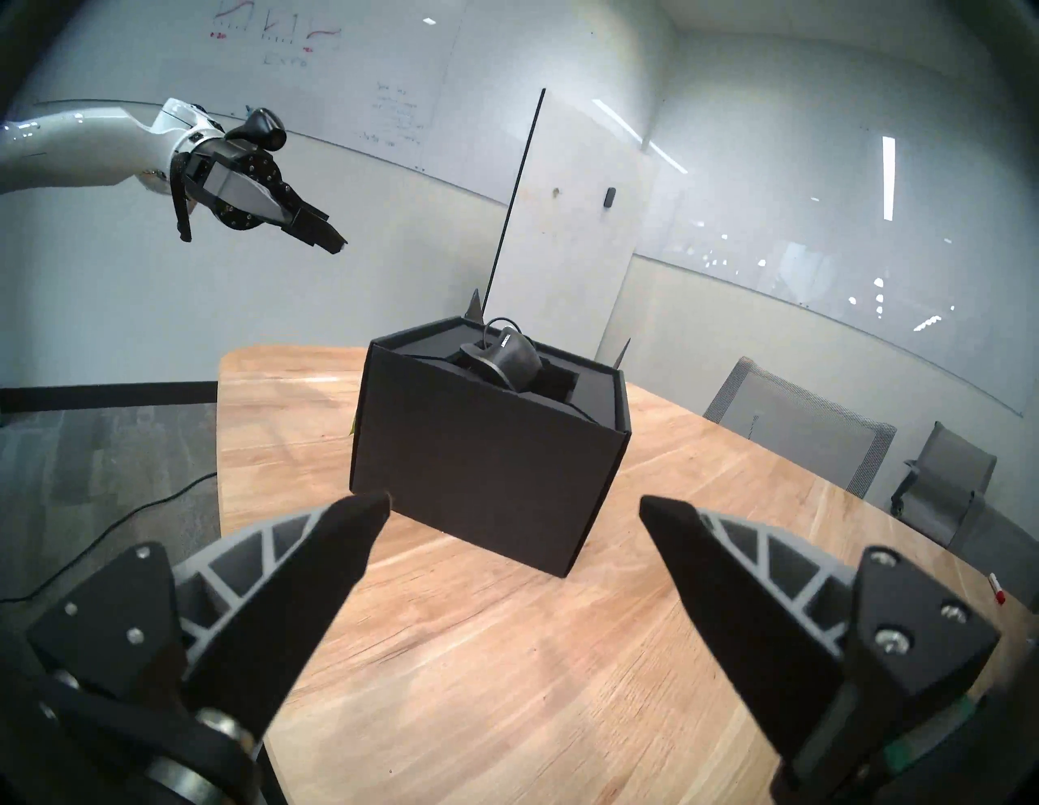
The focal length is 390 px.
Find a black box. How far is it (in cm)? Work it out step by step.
Pixel: (506, 470)
Opposite edges: (360, 389), (611, 481)
Size in the image = √((611 − 360)² + (481 − 389)²) = 267 px
Actual size ≈ 21.7 cm
Distance from the camera = focal length × actual size ÷ size in the image = 390 × 21.7 ÷ 267 = 31.7 cm
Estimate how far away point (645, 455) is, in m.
0.670
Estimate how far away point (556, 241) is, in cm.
231.1
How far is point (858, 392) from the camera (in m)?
1.999
